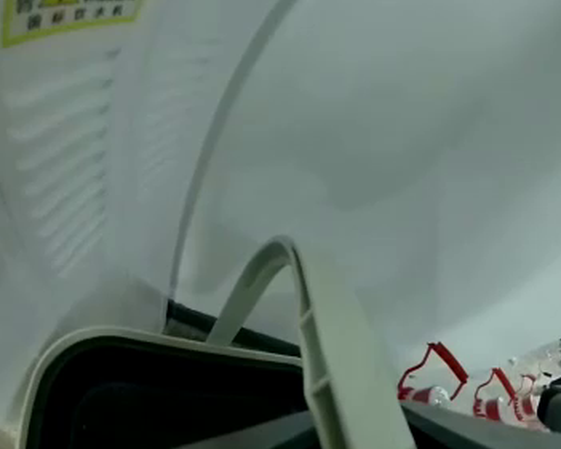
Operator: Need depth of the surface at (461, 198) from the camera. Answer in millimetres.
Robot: Around 249 mm.
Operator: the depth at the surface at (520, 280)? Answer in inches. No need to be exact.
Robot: Around 11 in.
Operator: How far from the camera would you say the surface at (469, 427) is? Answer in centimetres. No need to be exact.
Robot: Around 4 cm.
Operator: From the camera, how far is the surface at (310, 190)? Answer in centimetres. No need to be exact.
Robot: Around 31 cm.
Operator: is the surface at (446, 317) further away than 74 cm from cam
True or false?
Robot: False.
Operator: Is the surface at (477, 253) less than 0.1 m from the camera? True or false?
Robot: False.
